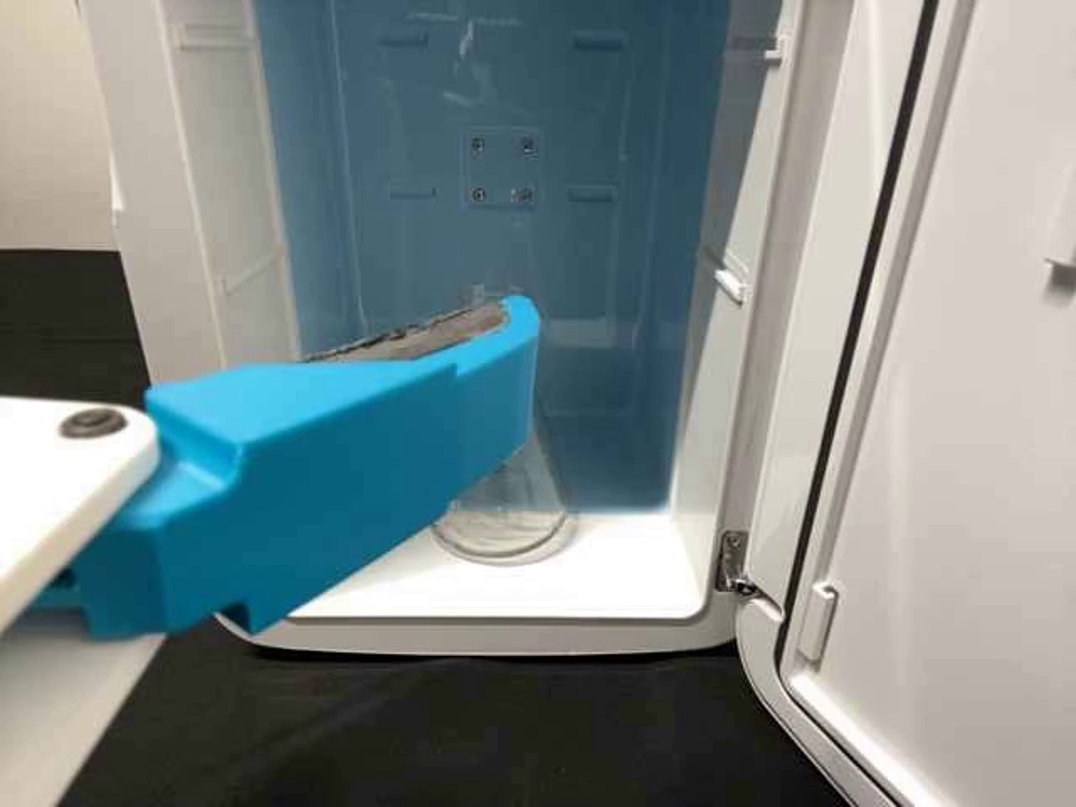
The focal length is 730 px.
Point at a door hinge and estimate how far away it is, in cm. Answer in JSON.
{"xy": [733, 580], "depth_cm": 32.9}
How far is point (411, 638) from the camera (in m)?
0.357
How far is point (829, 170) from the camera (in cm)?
25.4
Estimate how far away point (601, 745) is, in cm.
32.2
